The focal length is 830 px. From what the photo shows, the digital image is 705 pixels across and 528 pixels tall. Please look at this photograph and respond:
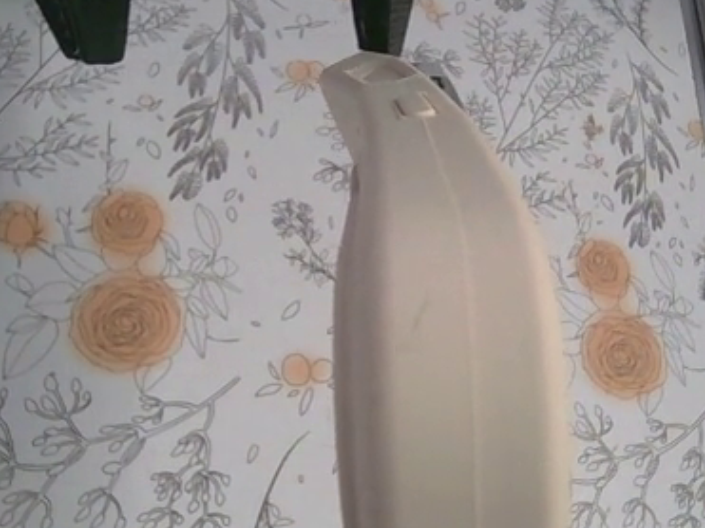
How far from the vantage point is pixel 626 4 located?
430 mm

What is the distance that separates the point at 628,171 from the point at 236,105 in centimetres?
18.6

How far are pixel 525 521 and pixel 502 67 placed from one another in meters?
0.369

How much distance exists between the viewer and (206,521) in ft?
0.967

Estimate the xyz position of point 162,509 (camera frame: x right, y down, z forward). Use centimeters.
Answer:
(-6.5, 8.5, 29.3)

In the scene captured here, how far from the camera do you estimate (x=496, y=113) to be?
0.387m

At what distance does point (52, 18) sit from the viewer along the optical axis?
0.598 ft

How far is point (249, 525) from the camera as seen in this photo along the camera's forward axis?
296mm

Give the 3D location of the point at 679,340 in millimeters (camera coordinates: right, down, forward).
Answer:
(147, 35, 355)

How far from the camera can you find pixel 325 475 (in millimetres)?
307

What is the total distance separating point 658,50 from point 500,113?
0.352ft

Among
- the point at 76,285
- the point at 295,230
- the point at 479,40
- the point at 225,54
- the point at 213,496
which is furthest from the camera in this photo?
the point at 479,40

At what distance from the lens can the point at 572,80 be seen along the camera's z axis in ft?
1.321

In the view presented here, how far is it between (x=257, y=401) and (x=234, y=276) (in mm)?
51

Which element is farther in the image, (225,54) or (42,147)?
(225,54)

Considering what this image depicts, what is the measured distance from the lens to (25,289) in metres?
0.316

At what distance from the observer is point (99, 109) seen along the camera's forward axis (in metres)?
0.350

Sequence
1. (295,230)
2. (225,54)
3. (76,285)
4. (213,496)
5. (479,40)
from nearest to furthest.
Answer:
(213,496)
(76,285)
(295,230)
(225,54)
(479,40)

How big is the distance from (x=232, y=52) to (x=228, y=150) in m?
0.051

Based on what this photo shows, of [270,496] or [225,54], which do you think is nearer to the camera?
[270,496]

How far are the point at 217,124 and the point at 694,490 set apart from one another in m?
0.253

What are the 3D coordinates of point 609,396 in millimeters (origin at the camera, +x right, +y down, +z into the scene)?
(109, 56, 339)
